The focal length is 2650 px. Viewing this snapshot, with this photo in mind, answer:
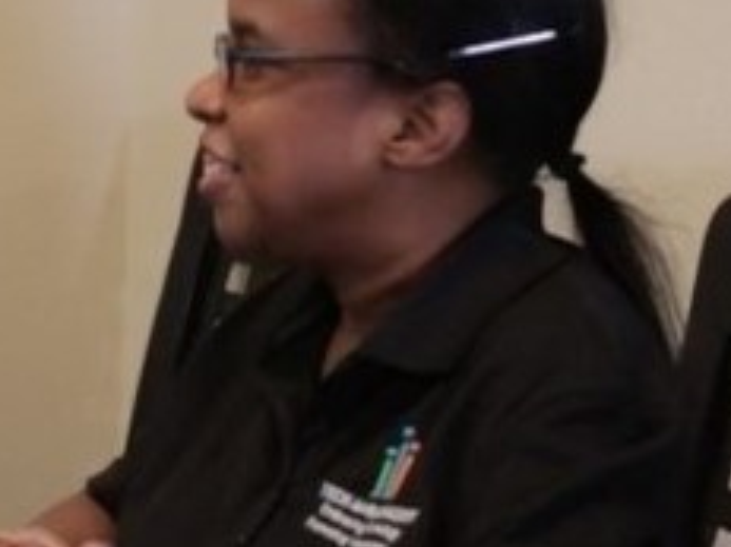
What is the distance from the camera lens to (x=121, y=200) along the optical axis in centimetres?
247

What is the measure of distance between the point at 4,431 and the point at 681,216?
2.84 feet

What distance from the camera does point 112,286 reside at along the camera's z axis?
248cm

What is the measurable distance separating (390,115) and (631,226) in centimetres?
15

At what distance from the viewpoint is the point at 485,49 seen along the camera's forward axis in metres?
1.37

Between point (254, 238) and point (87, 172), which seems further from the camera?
point (87, 172)

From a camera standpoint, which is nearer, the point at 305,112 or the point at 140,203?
the point at 305,112

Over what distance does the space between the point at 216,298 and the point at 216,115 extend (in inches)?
15.1

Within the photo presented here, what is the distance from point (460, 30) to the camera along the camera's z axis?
1.37 m

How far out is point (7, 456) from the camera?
245cm

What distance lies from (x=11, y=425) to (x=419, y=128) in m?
1.15

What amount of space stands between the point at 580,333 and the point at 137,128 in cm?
122

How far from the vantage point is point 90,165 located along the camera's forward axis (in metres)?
2.44

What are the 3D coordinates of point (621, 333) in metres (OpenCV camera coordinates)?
(0.12, 0.03, 1.31)

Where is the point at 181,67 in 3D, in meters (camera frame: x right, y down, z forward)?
(-0.16, -0.19, 2.38)

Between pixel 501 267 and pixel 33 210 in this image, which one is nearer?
pixel 501 267

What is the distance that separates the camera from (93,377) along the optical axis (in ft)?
8.17

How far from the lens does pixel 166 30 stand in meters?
2.41

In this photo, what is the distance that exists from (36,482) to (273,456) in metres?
1.11

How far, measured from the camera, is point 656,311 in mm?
1392

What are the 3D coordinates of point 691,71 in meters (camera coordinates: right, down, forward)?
(0.21, -0.13, 1.79)
